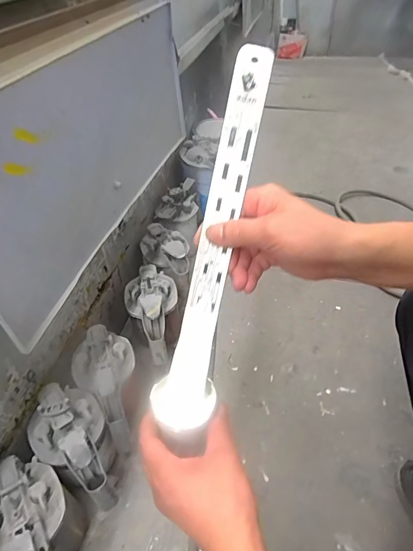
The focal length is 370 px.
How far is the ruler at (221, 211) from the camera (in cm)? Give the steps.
Edges: (257, 45), (187, 383)
Actual size ≈ 32.1 cm
Size in the image = √((257 − 187)² + (383 − 45)²) = 345 px
Distance = focal length × actual size / size in the image = 370 × 32.1 / 345 = 34.4 cm
